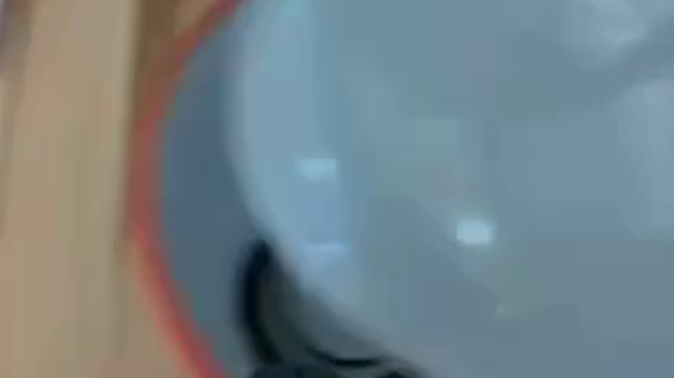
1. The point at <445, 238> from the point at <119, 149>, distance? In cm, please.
20.5cm.
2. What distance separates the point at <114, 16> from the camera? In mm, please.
331mm.
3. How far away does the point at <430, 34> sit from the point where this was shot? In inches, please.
5.1in.
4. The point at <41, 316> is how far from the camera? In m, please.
0.267m.
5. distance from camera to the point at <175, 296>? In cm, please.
27.7cm.
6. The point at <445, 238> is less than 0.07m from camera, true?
No.
